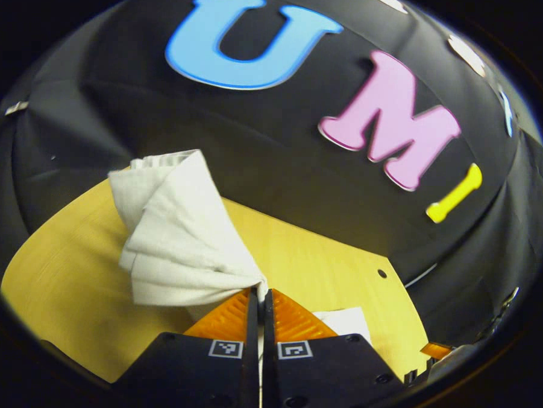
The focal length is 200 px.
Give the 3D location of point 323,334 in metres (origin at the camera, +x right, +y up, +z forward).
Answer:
(0.026, -0.071, 0.071)

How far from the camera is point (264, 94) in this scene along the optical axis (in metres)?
0.34

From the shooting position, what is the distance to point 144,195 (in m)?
0.12

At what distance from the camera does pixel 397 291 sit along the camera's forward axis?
556mm

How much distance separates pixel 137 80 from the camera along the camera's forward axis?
289 mm

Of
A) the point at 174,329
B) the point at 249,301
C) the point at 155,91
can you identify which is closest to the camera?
the point at 249,301

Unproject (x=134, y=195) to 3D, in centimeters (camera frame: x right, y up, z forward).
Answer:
(-10.4, 0.8, 11.9)

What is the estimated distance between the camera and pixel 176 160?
13.0cm

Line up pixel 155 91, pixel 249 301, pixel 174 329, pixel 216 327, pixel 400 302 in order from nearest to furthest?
pixel 216 327, pixel 249 301, pixel 174 329, pixel 155 91, pixel 400 302

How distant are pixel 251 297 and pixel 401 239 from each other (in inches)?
28.93

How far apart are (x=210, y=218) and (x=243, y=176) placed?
0.38 m

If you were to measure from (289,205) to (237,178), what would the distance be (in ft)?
0.57

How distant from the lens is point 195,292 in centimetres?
11.1

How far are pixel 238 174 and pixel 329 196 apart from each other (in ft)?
0.85

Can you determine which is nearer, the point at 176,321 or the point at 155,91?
the point at 176,321

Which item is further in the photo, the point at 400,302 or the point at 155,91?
the point at 400,302

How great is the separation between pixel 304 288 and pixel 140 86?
0.68 meters

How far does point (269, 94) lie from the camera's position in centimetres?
33.6

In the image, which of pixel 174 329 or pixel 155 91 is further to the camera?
pixel 155 91

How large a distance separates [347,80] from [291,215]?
1.474ft

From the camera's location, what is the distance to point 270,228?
0.56 m

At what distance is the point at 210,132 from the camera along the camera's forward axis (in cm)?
40.9

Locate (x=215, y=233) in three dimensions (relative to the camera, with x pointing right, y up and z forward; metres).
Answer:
(-0.039, -0.024, 0.129)
